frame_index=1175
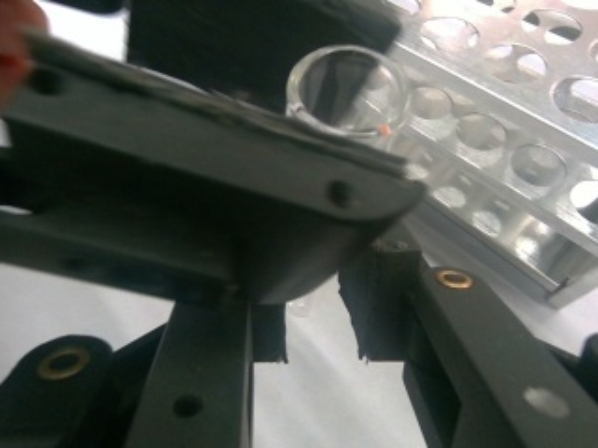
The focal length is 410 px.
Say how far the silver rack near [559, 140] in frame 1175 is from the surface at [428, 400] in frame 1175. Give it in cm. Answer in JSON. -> {"estimate_cm": 8.7}
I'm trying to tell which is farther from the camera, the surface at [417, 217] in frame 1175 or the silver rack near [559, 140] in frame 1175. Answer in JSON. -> {"estimate": "surface at [417, 217] in frame 1175"}
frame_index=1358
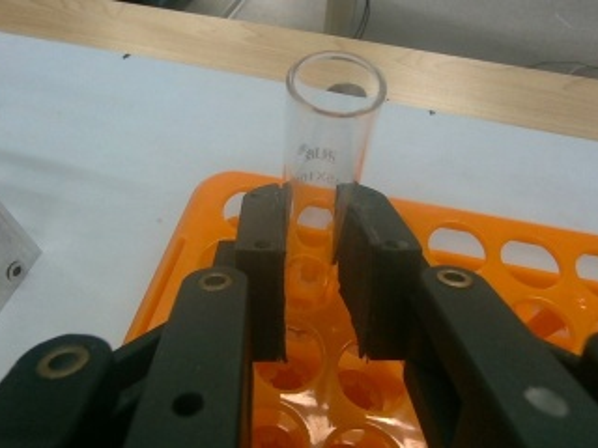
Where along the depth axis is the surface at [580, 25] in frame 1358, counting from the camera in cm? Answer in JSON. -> {"estimate_cm": 171.6}
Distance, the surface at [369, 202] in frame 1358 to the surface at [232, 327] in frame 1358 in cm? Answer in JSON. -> {"estimate_cm": 4.6}
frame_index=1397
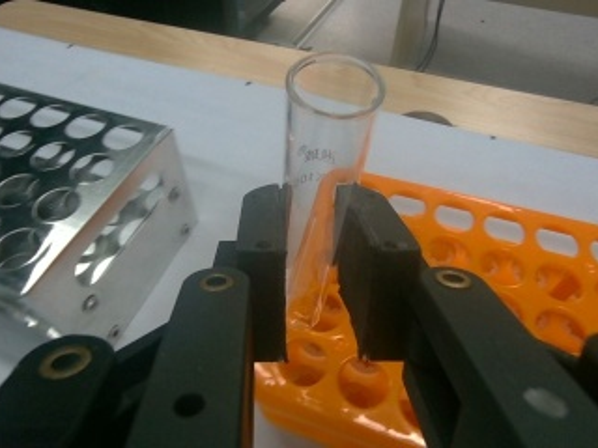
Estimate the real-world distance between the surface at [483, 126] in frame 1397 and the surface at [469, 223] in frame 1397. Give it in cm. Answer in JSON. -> {"estimate_cm": 18.0}
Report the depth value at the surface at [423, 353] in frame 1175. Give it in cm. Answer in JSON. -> {"estimate_cm": 7.7}
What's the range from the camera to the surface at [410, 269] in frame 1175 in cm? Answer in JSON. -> {"estimate_cm": 7.9}
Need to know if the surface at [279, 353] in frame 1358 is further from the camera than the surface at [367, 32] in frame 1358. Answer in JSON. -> {"estimate": false}
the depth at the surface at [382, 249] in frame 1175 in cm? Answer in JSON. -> {"estimate_cm": 7.9}
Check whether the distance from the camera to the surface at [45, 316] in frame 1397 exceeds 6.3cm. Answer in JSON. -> {"estimate": true}
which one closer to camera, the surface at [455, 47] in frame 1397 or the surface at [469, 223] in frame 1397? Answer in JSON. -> {"estimate": "surface at [469, 223] in frame 1397"}
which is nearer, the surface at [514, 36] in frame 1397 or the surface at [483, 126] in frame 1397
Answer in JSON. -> {"estimate": "surface at [483, 126] in frame 1397"}
